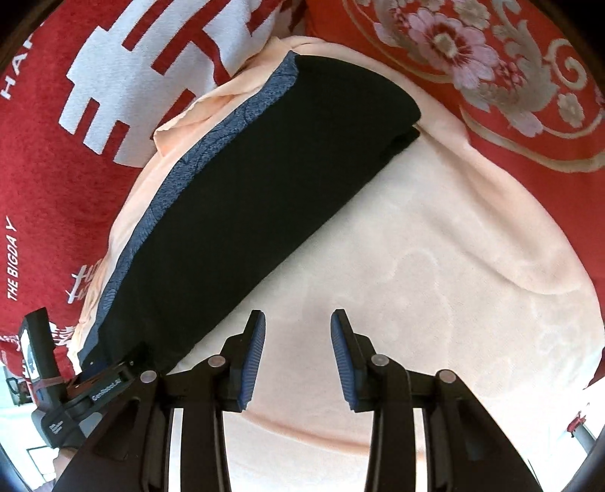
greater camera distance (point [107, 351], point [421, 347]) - Point [107, 351]
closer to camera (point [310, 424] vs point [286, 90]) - Point [310, 424]
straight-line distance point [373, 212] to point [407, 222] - 2.3 centimeters
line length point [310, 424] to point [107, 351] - 37.6 centimeters
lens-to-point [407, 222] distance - 13.7 centimeters
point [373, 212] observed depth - 14.6 centimeters
